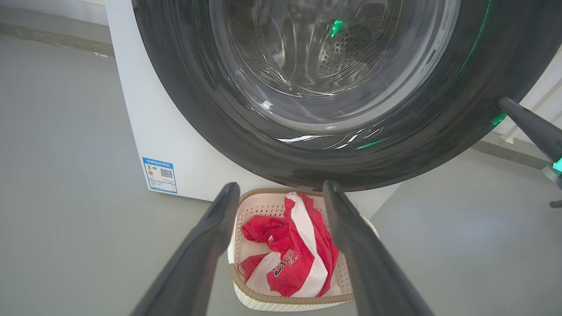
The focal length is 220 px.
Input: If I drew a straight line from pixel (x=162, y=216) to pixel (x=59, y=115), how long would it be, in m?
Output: 0.59 m.
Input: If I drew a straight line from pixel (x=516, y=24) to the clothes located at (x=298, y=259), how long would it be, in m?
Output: 0.46 m.
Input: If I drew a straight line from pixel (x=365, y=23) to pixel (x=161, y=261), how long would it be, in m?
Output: 0.61 m.
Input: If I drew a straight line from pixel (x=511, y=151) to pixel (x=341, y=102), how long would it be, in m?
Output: 1.63 m.
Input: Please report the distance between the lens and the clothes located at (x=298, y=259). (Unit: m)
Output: 0.41 m.
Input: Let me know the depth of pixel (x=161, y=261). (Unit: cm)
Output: 47 cm.
